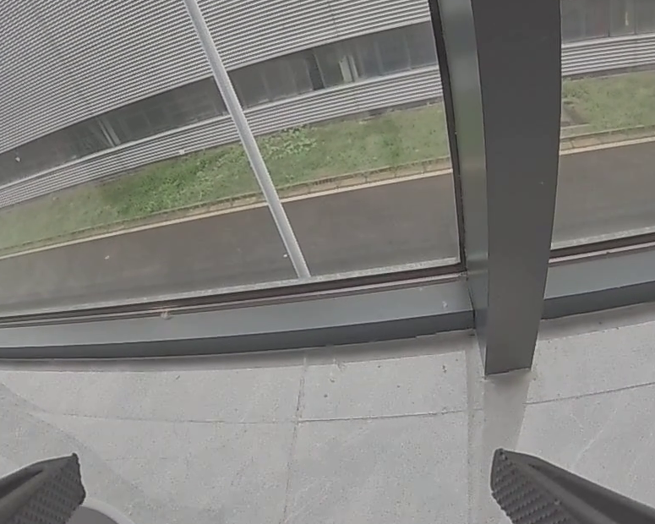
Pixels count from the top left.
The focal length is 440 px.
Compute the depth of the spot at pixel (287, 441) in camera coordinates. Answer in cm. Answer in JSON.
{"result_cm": 58.3}
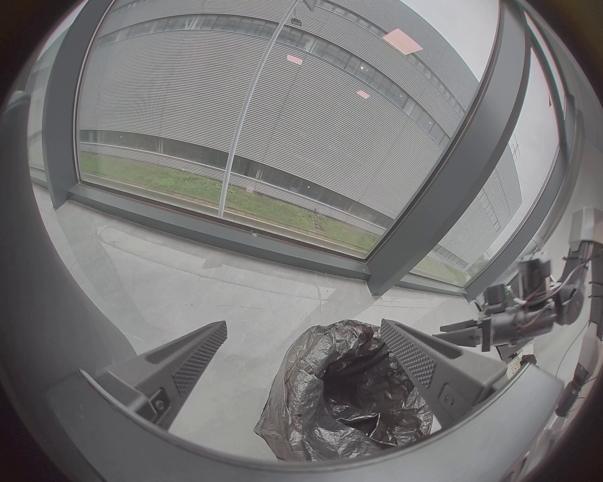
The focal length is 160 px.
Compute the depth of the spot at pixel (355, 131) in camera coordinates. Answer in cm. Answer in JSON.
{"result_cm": 39.9}
